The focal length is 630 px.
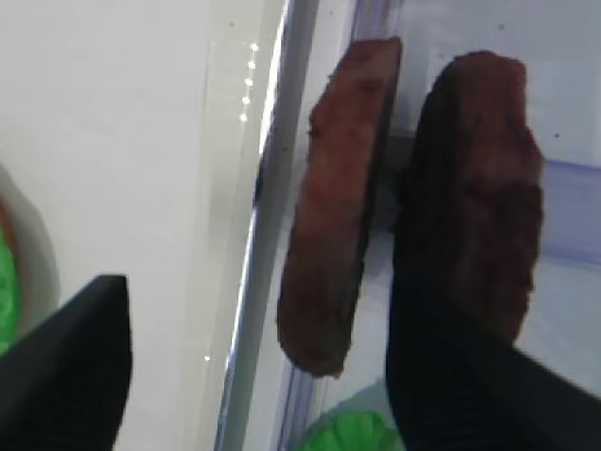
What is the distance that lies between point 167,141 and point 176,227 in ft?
0.102

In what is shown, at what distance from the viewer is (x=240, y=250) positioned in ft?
0.743

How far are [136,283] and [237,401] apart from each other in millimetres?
59

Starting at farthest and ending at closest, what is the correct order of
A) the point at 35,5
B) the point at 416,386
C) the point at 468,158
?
the point at 35,5, the point at 468,158, the point at 416,386

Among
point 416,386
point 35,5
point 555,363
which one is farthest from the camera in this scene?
point 555,363

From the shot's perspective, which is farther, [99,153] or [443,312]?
[99,153]

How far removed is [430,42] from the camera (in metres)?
0.206

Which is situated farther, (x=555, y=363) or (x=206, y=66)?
(x=555, y=363)

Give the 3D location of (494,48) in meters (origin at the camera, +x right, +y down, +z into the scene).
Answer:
(0.062, -0.057, 0.206)

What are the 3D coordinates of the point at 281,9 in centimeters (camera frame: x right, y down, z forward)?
(-0.6, -7.1, 20.4)

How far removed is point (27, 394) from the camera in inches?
3.00

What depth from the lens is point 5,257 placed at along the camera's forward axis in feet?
0.683

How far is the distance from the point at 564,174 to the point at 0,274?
191 millimetres

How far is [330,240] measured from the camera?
12.8cm

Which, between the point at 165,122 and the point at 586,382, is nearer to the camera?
the point at 165,122

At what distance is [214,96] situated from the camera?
0.697 ft

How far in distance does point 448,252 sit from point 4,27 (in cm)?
16.7

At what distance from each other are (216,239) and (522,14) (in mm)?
125

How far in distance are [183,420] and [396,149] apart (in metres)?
0.129

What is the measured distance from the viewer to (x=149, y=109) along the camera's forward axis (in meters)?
0.214

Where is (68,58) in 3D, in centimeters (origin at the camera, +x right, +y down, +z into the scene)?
(-8.0, -5.7, 21.0)

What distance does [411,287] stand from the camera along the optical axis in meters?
0.114

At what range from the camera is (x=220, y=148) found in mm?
217
